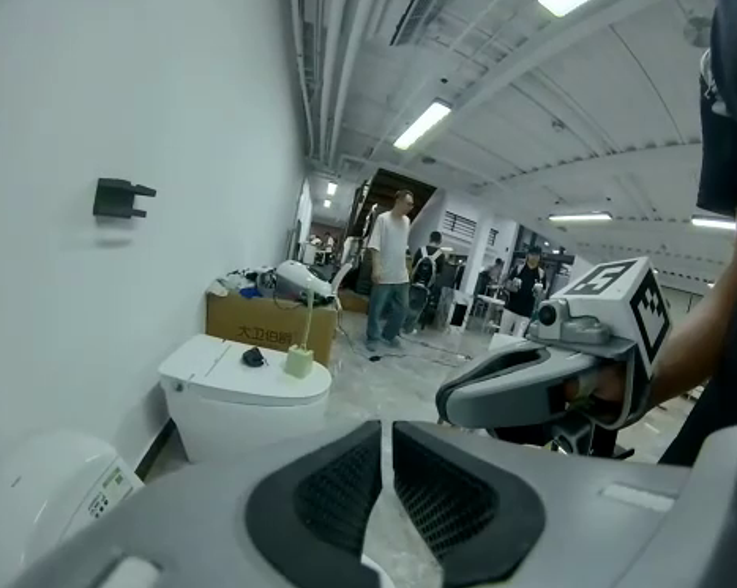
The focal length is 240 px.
Does the surface at (226, 357) or the surface at (207, 248) sit farther from the camera? Answer: surface at (207, 248)
The surface at (242, 177) vs the surface at (275, 200): is the first one farther from the camera? (yes/no) Answer: No
what depth is the surface at (218, 227) at
In m, please. Leave out the unit. Answer: 1.35
Which is at a greater distance from the camera, the surface at (377, 95) or the surface at (196, 454)? Answer: surface at (377, 95)
In three-dimensional space, how far apart are the surface at (196, 454) and the surface at (242, 177) in m? Leave out the unit. Answer: 1.71
